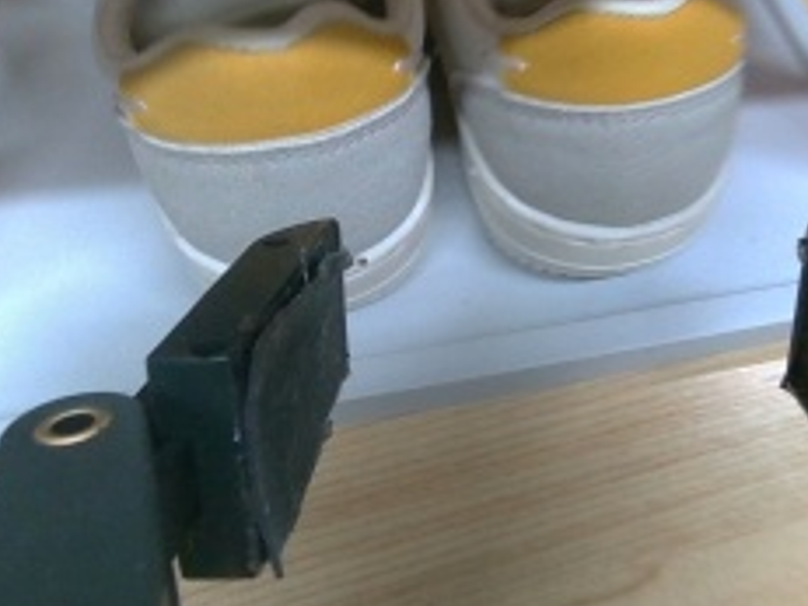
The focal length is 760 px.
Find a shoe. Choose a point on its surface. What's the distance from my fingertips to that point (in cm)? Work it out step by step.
Where the fingertips would meet: at (565, 275), depth: about 11.2 cm
Shoe: at (257, 47), depth: about 11.8 cm
Ahead = object depth - fingertip depth = 11.8 - 11.2 = 0.6 cm
Right of the fingertips: about -4.8 cm
Down from the fingertips: about -3.5 cm
Total distance = sqrt(ahead^2 + right^2 + down^2) = sqrt(0.6^2 + (-4.8)^2 + (-3.5)^2) = 6.0 cm
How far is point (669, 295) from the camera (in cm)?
17.7
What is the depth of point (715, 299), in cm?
17.6
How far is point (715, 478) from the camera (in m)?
0.165
